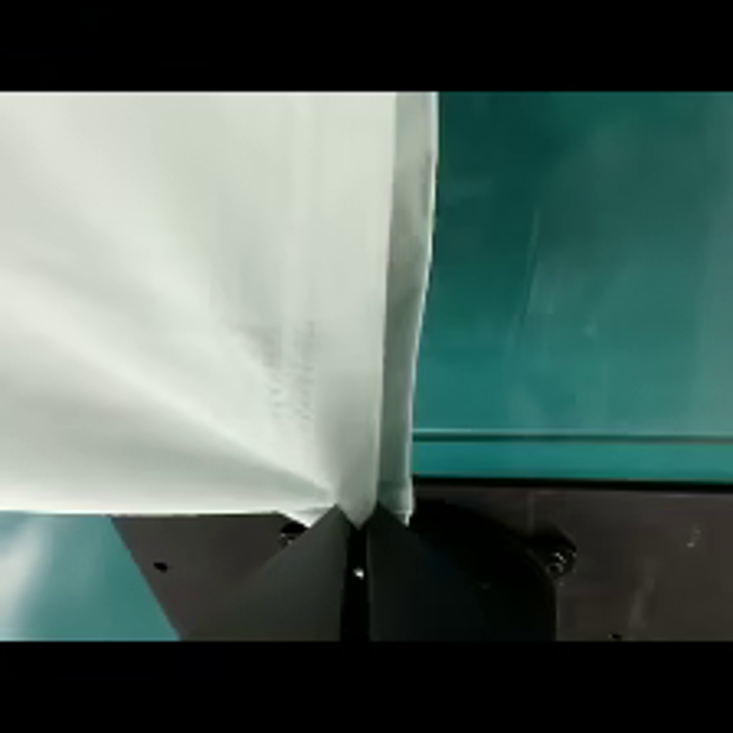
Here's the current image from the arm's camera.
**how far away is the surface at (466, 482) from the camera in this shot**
27 cm

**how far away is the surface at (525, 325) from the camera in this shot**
22 cm

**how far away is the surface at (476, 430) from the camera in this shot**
25 cm

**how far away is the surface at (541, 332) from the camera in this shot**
22 cm

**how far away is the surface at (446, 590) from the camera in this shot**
12 cm

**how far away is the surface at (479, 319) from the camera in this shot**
22 cm

